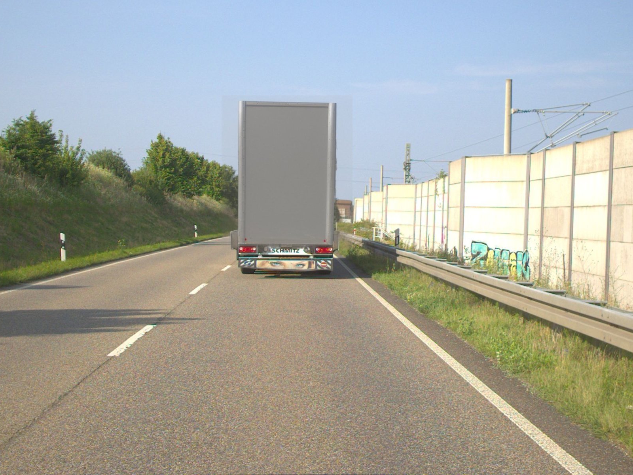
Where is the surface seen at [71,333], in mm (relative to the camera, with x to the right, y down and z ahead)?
(-3158, 1230, 17413)

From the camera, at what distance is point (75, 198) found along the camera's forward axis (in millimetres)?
67918

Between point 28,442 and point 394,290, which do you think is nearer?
point 28,442

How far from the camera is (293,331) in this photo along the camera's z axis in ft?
59.0

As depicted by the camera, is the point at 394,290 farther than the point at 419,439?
Yes

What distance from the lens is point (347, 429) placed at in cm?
988

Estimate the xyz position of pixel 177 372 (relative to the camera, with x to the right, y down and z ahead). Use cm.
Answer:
(-135, 131, 1320)

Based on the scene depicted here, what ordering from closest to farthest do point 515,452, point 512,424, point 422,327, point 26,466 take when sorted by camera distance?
point 26,466 < point 515,452 < point 512,424 < point 422,327

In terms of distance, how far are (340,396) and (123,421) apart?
7.34 feet

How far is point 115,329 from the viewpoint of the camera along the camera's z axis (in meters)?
18.1

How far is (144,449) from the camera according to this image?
898cm

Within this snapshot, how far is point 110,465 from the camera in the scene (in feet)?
27.6

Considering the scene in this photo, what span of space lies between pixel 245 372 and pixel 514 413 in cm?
337

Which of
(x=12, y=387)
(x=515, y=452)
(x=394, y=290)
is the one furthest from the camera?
(x=394, y=290)

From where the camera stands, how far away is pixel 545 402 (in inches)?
444

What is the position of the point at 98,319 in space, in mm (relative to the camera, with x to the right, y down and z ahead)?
(-3192, 1191, 19824)

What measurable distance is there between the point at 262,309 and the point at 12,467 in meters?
14.2

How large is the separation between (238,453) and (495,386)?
427 centimetres

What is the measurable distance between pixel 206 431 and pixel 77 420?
1.09 meters

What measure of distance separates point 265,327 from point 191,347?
117 inches

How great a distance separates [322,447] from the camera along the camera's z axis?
30.0 ft

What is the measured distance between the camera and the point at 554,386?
11984 millimetres
